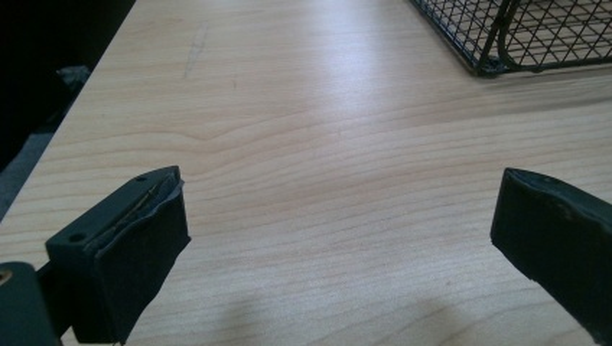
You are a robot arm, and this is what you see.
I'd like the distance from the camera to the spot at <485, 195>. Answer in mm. Roughly 140 mm from the viewpoint.
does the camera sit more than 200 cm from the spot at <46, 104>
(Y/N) N
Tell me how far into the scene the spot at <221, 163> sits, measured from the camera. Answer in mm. 161 mm or so.
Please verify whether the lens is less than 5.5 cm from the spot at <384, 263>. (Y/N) N
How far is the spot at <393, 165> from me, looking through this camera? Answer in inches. The camera is 6.1 in from the spot at <393, 165>.
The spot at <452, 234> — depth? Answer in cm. Looks like 12.9 cm.
